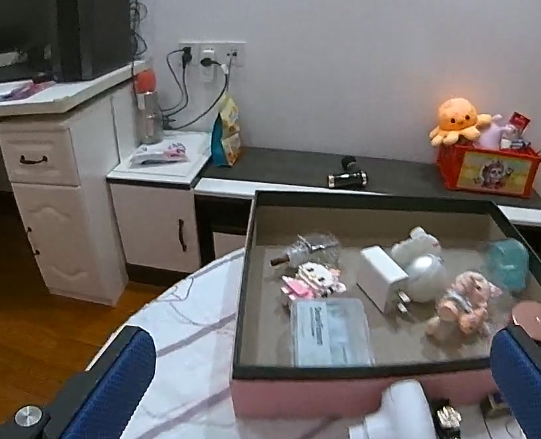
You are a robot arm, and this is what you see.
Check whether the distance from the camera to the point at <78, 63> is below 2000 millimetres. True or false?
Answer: True.
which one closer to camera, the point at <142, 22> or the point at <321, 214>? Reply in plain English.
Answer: Of the point at <142, 22> and the point at <321, 214>, the camera is closer to the point at <321, 214>.
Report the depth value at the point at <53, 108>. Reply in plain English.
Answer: From the viewpoint of this photo, the point at <53, 108> is 967 millimetres away.
